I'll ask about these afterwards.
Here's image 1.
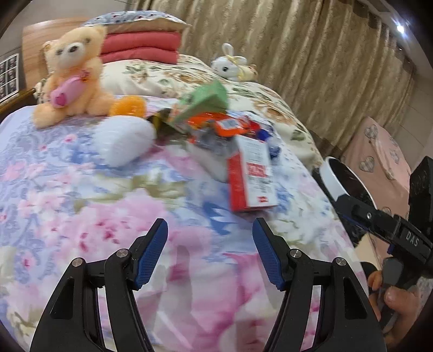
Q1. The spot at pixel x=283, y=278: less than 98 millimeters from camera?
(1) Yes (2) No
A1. 1

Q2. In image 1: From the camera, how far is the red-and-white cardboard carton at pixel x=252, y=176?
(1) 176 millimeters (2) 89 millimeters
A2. 1

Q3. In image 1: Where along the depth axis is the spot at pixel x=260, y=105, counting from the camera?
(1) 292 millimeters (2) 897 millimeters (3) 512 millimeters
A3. 3

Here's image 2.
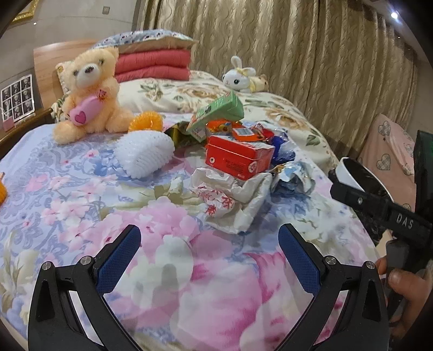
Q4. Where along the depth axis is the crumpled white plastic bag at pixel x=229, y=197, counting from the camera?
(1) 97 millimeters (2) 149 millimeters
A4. 2

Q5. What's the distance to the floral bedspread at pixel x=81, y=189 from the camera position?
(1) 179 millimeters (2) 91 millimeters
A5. 1

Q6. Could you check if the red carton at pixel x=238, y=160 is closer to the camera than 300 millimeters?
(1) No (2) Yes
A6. 2

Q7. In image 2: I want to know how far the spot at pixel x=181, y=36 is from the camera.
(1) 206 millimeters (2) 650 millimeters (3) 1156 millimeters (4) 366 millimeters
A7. 2

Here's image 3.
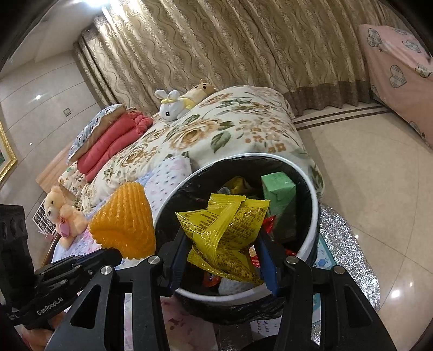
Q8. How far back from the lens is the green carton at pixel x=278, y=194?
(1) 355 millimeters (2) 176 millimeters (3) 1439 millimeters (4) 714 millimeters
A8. 2

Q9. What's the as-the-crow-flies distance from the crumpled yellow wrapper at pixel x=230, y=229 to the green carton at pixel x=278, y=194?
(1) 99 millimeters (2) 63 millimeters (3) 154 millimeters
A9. 1

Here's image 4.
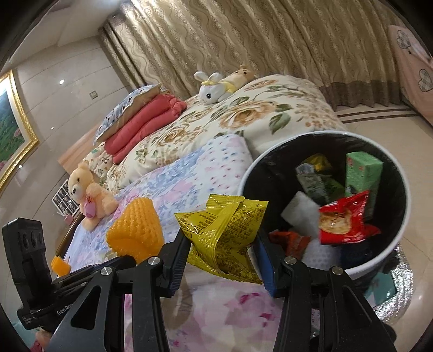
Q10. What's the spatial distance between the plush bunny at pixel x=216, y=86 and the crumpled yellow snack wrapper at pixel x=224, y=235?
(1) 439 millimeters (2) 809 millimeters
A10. 2

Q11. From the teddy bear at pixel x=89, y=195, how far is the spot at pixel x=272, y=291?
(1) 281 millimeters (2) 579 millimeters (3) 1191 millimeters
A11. 2

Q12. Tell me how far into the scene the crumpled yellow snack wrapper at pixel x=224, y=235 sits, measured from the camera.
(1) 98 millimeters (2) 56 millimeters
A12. 1

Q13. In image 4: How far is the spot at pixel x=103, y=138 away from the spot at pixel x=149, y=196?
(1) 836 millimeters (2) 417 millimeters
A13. 1

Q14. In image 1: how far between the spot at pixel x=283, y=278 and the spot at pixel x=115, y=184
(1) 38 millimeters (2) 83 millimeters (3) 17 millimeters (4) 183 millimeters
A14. 4

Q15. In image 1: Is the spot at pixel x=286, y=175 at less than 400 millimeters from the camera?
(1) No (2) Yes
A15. 2

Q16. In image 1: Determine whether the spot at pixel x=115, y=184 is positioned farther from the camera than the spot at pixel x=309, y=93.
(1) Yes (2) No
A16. 2

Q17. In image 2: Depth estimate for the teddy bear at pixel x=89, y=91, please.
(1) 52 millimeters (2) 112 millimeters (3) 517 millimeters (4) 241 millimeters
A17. 4

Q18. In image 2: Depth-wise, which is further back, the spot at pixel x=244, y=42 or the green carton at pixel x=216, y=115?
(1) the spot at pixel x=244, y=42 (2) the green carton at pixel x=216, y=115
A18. 1

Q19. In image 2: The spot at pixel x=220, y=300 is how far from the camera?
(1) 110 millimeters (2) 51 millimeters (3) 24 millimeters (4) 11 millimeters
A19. 1

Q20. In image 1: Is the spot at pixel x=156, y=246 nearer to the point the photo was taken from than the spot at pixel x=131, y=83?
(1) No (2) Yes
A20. 2

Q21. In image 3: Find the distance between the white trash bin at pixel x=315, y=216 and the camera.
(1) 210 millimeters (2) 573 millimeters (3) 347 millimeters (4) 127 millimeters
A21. 4

